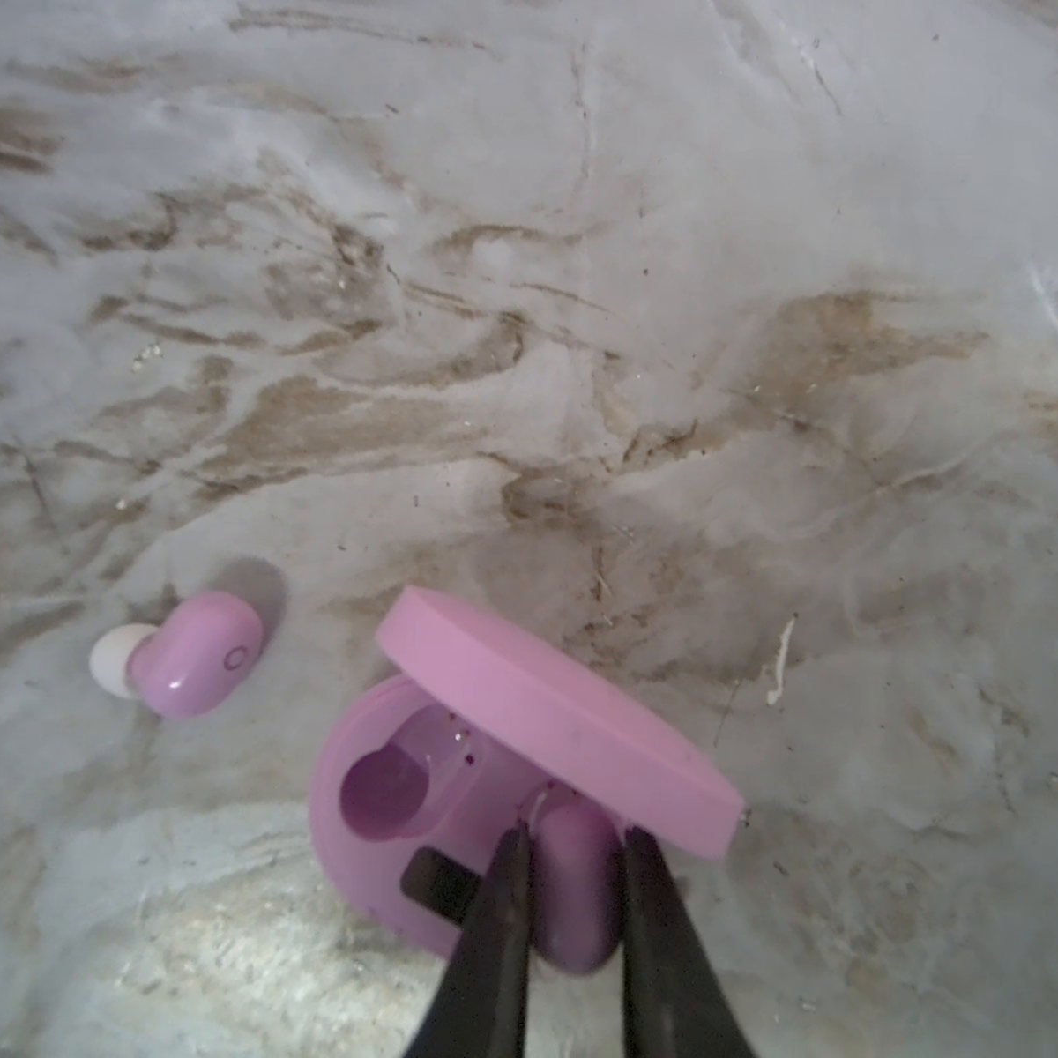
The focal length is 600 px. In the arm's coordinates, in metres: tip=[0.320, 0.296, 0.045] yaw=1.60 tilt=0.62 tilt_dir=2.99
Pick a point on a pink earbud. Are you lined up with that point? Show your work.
Pink earbud: at (182, 663)
Going straight down, the gripper lands at: (569, 862)
Gap right in the picture ~ -0.064 m
Gap up in the picture ~ 0.029 m
Picture right, in the arm's axes = (cos(yaw), sin(yaw)) = (cos(1.60), sin(1.60)) = (-0.029, 1.000)
Picture up, in the arm's axes = (-sin(yaw), cos(yaw)) = (-1.000, -0.029)
Move = gap right * picture right + gap up * picture up = -0.064 * (-0.029, 1.000) + 0.029 * (-1.000, -0.029) = (-0.027, -0.065) m
Goal = tip + move = (0.320, 0.296) + (-0.027, -0.065) = (0.293, 0.231) m
Length of the move = sqrt((-0.027)**2 + (-0.065)**2) = 0.070 m
Lined up (within 0.02 m)? 0.070 >= 0.02, so no
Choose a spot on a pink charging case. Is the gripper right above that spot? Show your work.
Pink charging case: at (529, 743)
Going straight down, the gripper lands at: (569, 862)
Gap right in the picture ~ -0.007 m
Gap up in the picture ~ 0.022 m
Picture right, in the arm's axes = (cos(yaw), sin(yaw)) = (cos(1.60), sin(1.60)) = (-0.029, 1.000)
Picture up, in the arm's axes = (-sin(yaw), cos(yaw)) = (-1.000, -0.029)
Move = gap right * picture right + gap up * picture up = -0.007 * (-0.029, 1.000) + 0.022 * (-1.000, -0.029) = (-0.022, -0.008) m
Goal = tip + move = (0.320, 0.296) + (-0.022, -0.008) = (0.298, 0.288) m
Length of the move = sqrt((-0.022)**2 + (-0.008)**2) = 0.023 m
Lined up (within 0.02 m)? 0.023 >= 0.02, so no
